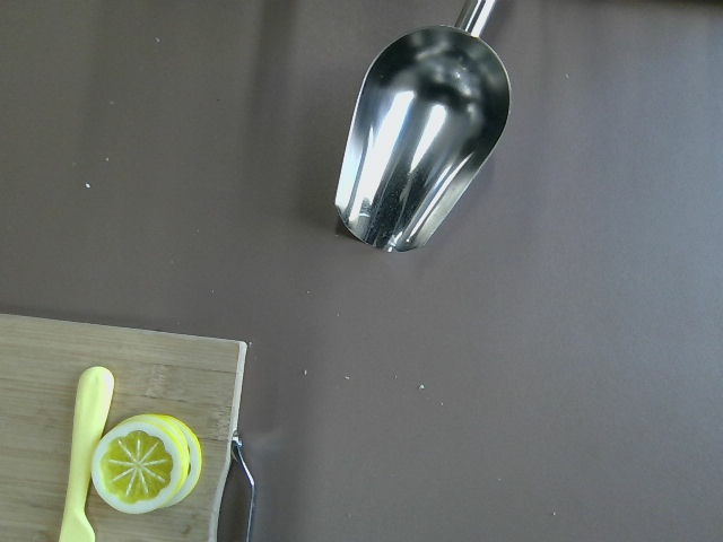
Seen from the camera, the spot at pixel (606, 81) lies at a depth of 372 millimetres.
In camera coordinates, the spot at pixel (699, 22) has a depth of 375 millimetres.
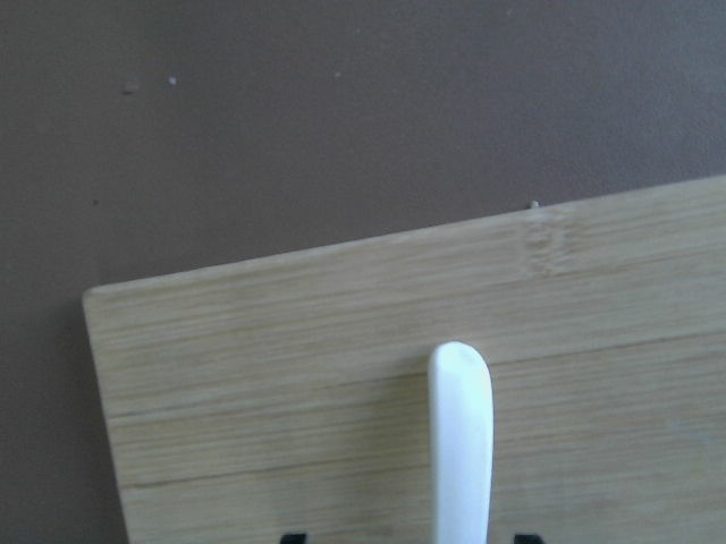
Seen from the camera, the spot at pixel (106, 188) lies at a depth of 178 millimetres.
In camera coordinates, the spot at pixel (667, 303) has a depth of 144 millimetres.
